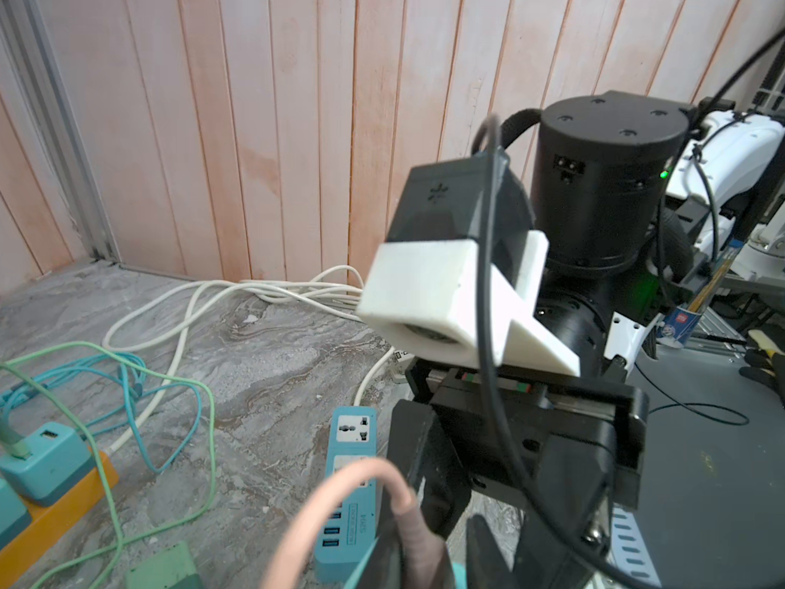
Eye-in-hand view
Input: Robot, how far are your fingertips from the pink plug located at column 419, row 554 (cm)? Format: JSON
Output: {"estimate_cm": 1}
